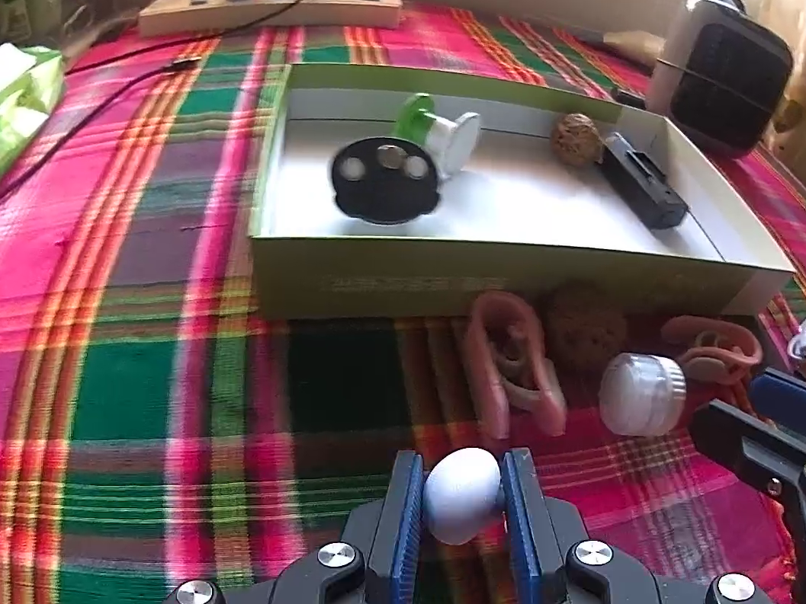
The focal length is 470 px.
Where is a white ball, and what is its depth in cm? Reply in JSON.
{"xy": [462, 491], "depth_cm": 10.6}
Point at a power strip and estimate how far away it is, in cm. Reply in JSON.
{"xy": [356, 6], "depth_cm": 33.7}
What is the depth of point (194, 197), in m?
0.177
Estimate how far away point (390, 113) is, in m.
0.234
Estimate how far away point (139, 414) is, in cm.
11.9
